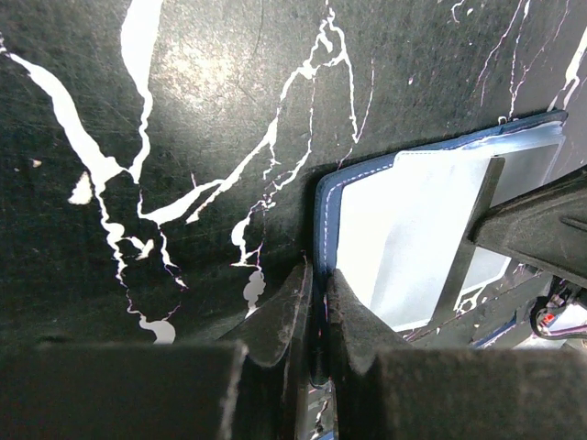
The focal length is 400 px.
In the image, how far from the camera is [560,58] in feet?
0.553

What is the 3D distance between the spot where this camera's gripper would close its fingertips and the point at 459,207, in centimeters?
7.0

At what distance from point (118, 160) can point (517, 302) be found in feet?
1.224

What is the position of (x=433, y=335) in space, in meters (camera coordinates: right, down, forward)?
(0.100, 0.083, 0.273)

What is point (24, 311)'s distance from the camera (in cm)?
10.0

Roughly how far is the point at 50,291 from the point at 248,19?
0.080 m

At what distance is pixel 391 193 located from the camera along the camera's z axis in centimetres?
14.5

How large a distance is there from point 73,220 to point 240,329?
1.81 inches

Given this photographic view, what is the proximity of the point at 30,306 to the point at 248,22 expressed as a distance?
0.279ft

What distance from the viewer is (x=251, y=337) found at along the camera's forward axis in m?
0.080

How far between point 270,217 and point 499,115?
0.376 ft

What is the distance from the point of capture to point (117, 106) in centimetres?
8.6

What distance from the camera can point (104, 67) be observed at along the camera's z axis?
0.081 m

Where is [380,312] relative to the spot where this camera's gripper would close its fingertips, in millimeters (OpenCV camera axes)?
(32, 24, 36)

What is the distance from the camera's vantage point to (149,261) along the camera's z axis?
0.366 feet

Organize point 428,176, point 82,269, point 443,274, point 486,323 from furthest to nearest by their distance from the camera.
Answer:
point 486,323, point 443,274, point 428,176, point 82,269

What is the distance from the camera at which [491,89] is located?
0.502 feet

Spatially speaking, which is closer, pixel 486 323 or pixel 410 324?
pixel 410 324

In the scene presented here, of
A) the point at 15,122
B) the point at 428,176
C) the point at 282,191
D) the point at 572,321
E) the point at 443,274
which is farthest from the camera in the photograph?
the point at 572,321

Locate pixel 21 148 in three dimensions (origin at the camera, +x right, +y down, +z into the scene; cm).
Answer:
(-5.3, -1.4, 8.1)

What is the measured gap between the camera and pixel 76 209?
9.3 centimetres

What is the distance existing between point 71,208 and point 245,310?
0.070 metres

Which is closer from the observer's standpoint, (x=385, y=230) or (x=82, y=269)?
(x=82, y=269)

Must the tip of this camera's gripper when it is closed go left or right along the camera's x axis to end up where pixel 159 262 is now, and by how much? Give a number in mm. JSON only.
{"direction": "left", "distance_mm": 47}

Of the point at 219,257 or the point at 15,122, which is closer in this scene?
the point at 15,122

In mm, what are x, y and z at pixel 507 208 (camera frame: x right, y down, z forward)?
(94, -5, 167)

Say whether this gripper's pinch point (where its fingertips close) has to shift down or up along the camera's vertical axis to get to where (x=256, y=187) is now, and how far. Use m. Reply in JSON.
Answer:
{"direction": "up", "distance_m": 0.029}
